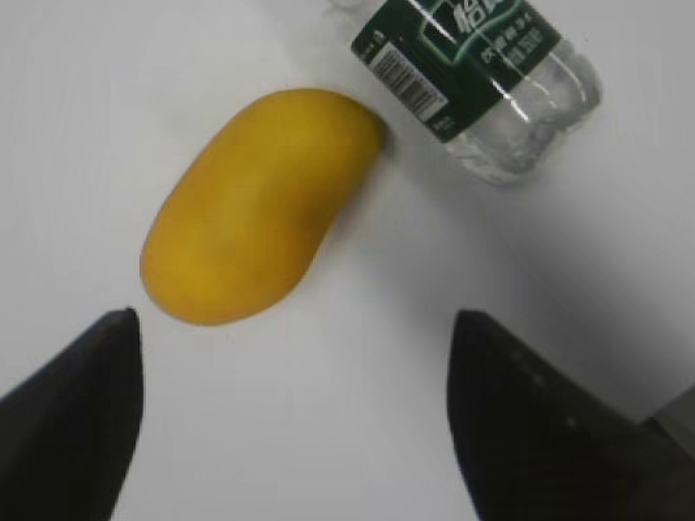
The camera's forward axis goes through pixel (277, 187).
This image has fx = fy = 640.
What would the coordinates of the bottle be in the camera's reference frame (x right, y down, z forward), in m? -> 0.064, -0.047, 0.223
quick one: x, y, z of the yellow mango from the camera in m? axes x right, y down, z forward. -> -0.015, 0.018, 0.244
